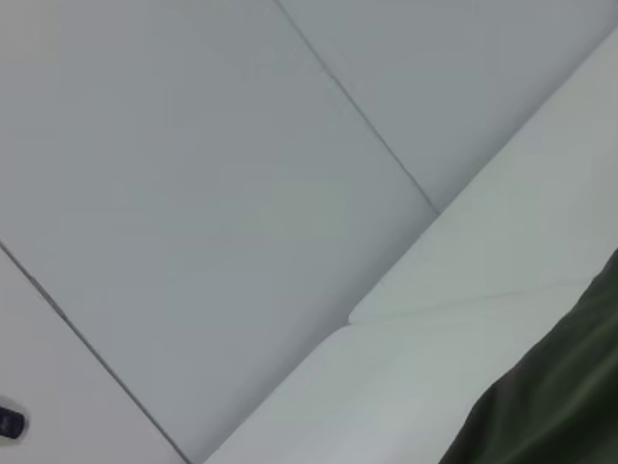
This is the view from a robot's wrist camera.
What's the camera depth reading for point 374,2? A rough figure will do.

approximately 1.14 m

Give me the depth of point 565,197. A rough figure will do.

approximately 0.87 m

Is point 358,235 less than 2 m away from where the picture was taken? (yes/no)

yes

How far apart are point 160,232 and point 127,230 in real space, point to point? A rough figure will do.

approximately 0.03 m

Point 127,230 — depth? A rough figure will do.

approximately 0.99 m

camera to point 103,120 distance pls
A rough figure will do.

approximately 1.00 m

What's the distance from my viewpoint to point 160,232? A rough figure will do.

approximately 1.01 m

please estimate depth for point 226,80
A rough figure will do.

approximately 1.06 m

